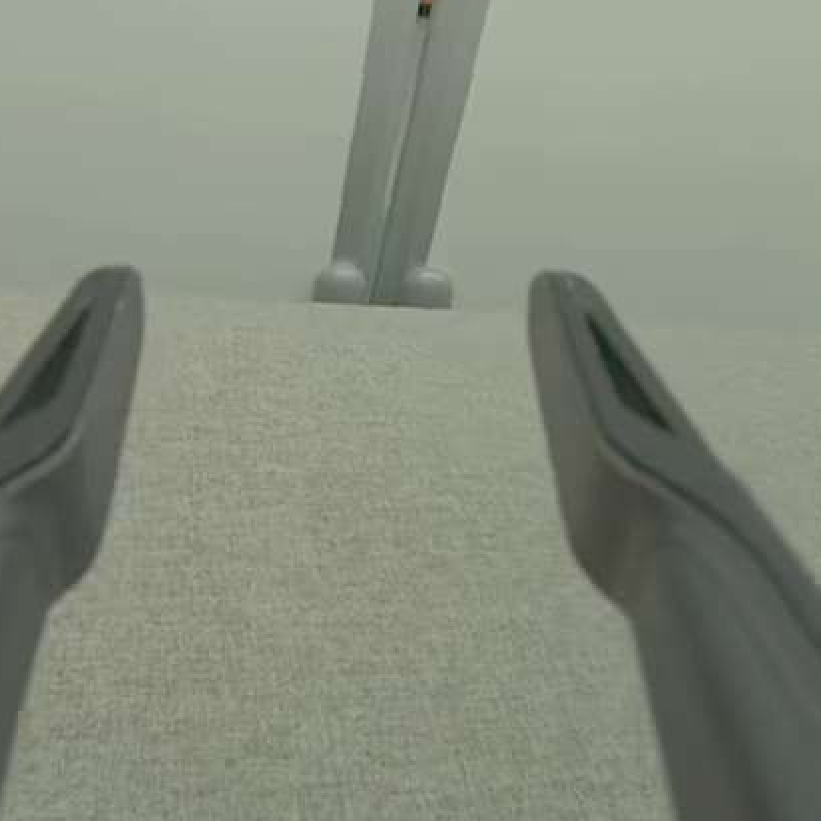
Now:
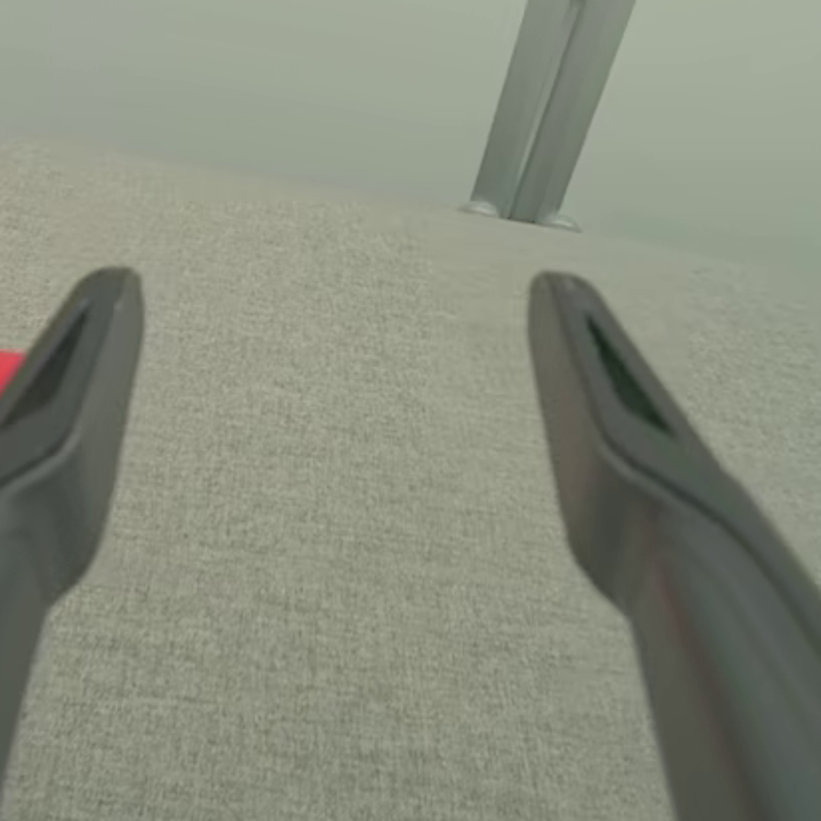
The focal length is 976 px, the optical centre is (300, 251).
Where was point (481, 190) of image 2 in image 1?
[342, 250]
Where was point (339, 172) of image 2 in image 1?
[184, 246]
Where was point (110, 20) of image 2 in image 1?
out of view
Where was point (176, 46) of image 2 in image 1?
out of view
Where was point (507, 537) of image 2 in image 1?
out of view
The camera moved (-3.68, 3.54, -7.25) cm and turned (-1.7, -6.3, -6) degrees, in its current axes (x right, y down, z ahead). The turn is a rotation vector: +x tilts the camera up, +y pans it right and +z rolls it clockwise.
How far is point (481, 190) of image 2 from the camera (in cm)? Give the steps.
In image 1: (342, 250)
Lens distortion: small
Without the rotation = (342, 250) rotated by (1.7, 6.3, 6) degrees = (452, 231)
Disparity in y = 231 - 190 = 41 px
Pixels from centre = 231 - 251 = -20 px
Depth = (focal length * move down - pixels from centre * move ahead) / disparity = (976 * 3.54 - (-20) * (-7.25)) / 41 = (3455.04 - 145) / 41 = 3310.04 / 41 = 80.7 cm
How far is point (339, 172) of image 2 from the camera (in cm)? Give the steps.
In image 1: (184, 246)
Lens distortion: small
Without the rotation = (184, 246) rotated by (1.7, 6.3, 6) degrees = (294, 211)
Disparity in x = 294 - 339 = -45 px
Pixels from centre = 294 - 300 = -6 px
Depth = (focal length * move right - pixels from centre * move ahead) / disparity = (976 * (-3.68) - (-6) * (-7.25)) / (-45) = (-3591.68 - 43.5) / (-45) = -3635.18 / (-45) = 80.8 cm
